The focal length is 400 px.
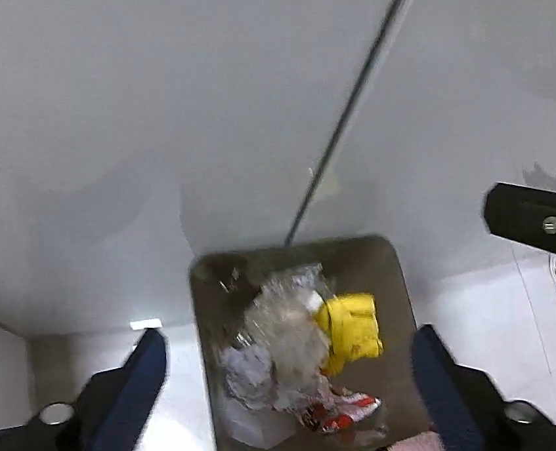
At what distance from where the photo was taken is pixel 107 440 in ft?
0.235

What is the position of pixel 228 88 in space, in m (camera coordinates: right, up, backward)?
(-0.023, 0.063, -0.178)

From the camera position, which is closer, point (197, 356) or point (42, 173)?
point (42, 173)

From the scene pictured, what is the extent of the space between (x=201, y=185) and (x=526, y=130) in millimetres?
237

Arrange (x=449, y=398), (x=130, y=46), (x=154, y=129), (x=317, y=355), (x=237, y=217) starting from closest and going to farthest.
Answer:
(x=449, y=398)
(x=130, y=46)
(x=154, y=129)
(x=237, y=217)
(x=317, y=355)

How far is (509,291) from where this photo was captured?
77.7 cm

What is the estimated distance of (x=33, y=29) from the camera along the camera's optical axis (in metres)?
0.119

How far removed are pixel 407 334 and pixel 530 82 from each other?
246 mm

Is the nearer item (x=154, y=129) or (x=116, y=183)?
(x=154, y=129)

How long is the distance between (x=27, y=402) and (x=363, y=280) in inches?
20.31

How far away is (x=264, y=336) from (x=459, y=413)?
326mm

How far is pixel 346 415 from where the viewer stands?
373mm

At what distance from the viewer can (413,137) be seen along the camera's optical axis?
0.245 meters

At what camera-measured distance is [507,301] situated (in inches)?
30.19

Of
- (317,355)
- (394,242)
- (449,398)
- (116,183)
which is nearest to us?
(449,398)

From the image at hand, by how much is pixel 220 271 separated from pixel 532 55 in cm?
29.3

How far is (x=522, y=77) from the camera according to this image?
0.641 ft

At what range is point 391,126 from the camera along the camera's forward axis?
0.751 ft

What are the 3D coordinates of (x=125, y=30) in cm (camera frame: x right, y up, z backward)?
(-5.9, 7.5, -13.4)

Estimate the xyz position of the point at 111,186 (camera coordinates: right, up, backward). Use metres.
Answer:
(-0.102, 0.024, -0.231)

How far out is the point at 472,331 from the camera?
0.725 meters

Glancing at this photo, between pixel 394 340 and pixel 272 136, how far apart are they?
0.252 m
